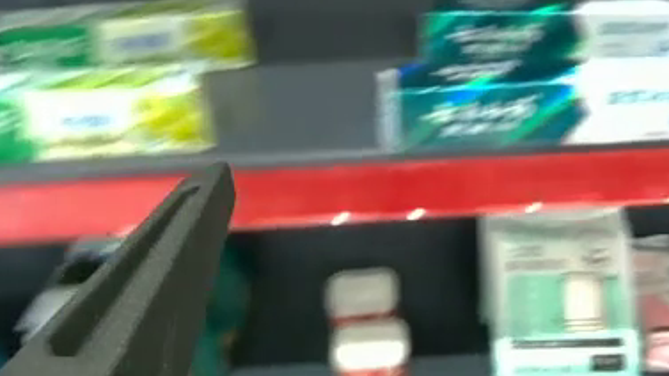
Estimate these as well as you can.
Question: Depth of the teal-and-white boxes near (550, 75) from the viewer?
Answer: 0.367 meters from the camera.

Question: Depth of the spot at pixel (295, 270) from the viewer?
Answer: 0.800 meters from the camera.

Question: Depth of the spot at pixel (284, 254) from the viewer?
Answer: 0.789 meters from the camera.

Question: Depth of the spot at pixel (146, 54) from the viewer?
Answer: 0.493 meters from the camera.

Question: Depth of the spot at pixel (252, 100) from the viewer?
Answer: 0.464 meters from the camera.

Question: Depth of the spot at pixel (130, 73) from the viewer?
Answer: 0.409 meters from the camera.

